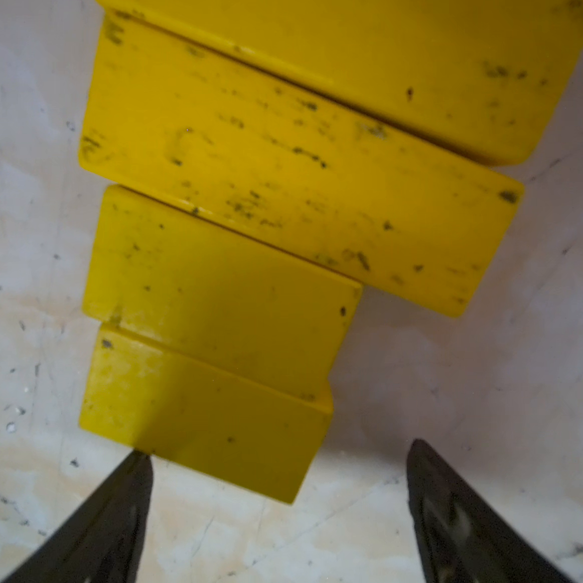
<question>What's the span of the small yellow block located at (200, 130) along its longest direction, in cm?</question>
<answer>Around 9.0 centimeters long.</answer>
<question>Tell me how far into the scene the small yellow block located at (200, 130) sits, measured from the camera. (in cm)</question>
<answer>The depth is 7.0 centimeters.</answer>
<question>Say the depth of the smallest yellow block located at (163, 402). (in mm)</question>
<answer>85 millimeters or so.</answer>
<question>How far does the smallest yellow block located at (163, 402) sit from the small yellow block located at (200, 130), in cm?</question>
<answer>Best guess: 6.1 centimeters.</answer>
